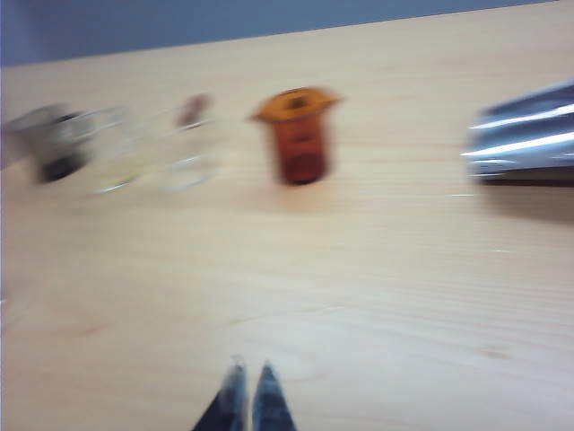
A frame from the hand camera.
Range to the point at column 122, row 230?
About 34.7 centimetres
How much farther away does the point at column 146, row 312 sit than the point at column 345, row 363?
About 5.5 centimetres
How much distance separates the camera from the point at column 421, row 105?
About 41.1 centimetres
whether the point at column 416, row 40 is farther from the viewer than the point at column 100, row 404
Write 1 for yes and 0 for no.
1
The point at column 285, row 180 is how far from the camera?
About 34.8 centimetres
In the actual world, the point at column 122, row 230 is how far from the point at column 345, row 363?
About 22.7 centimetres
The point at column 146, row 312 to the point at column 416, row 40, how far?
About 48.3 centimetres
